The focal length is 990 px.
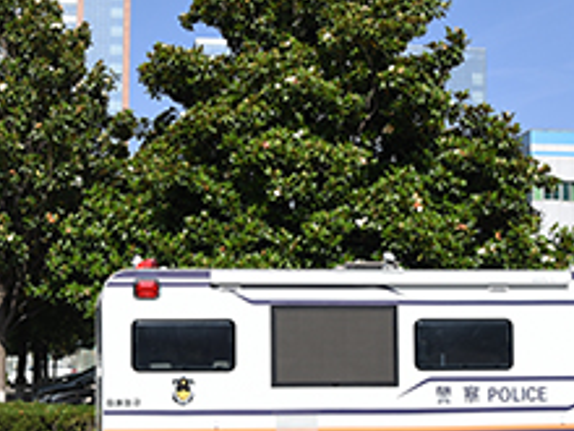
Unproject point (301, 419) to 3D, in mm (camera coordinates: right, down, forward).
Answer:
(153, 2348, 11594)

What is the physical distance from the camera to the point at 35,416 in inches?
630

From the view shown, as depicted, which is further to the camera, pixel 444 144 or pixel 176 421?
pixel 444 144

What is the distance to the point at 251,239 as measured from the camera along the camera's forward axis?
1799cm

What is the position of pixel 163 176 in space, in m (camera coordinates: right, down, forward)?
(-2.33, -0.75, 18.66)

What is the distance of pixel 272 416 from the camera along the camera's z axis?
1152cm

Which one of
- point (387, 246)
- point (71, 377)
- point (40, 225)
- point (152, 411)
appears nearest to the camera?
point (152, 411)

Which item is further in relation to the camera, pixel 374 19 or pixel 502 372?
pixel 374 19

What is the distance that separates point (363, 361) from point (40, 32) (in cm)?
1431

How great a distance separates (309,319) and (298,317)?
0.13m

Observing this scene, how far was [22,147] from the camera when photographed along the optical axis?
2230 centimetres

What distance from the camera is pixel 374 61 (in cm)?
1949

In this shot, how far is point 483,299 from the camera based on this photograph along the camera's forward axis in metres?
12.3

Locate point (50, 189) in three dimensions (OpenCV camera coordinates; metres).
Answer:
(-5.46, -0.62, 22.54)

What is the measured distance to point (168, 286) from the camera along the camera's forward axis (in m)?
11.4

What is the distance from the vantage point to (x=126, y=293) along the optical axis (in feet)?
37.0

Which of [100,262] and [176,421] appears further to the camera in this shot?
[100,262]

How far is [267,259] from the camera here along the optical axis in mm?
17812

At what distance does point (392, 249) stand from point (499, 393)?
6.35m

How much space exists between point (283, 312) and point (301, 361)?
0.61 meters

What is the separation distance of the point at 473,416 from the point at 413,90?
8206mm

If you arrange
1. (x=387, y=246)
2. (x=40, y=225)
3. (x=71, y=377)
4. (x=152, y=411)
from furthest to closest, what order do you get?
(x=71, y=377)
(x=40, y=225)
(x=387, y=246)
(x=152, y=411)

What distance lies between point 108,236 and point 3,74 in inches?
222
